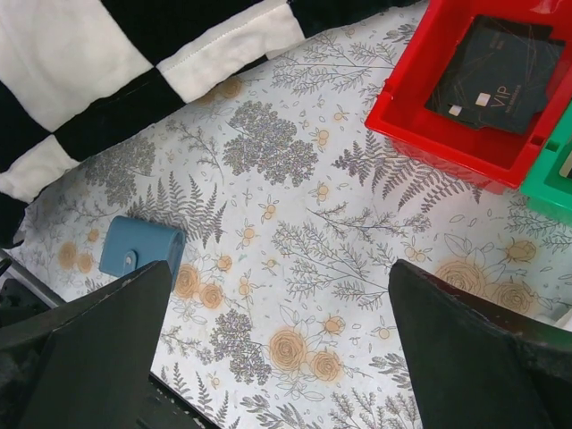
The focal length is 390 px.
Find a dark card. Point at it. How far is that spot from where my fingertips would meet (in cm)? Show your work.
Where the fingertips would meet: pixel (277, 266), depth: about 14.9 cm
Dark card: pixel (488, 94), depth: about 32.8 cm
Forward = object depth - fingertip depth = 32.8 - 14.9 = 17.9 cm
Right of the fingertips: about 17.9 cm
Down from the fingertips: about -12.5 cm
Total distance = sqrt(forward^2 + right^2 + down^2) = sqrt(17.9^2 + 17.9^2 + (-12.5)^2) = 28.2 cm
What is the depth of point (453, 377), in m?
0.094
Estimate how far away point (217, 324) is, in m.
0.424
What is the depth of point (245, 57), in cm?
39.9
